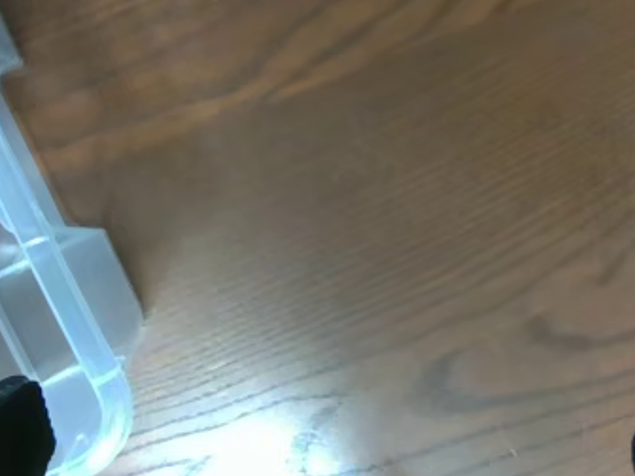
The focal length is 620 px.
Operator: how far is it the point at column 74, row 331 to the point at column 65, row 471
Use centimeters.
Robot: 5.5
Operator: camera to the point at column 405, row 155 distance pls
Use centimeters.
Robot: 35.9
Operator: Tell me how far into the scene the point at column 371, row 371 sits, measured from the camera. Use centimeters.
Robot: 37.0
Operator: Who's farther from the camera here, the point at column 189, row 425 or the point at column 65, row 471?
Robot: point at column 189, row 425
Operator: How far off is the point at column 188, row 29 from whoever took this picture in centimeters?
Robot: 34.6
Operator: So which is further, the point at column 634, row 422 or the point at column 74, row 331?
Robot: point at column 634, row 422
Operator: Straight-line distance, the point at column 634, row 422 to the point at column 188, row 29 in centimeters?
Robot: 36.1
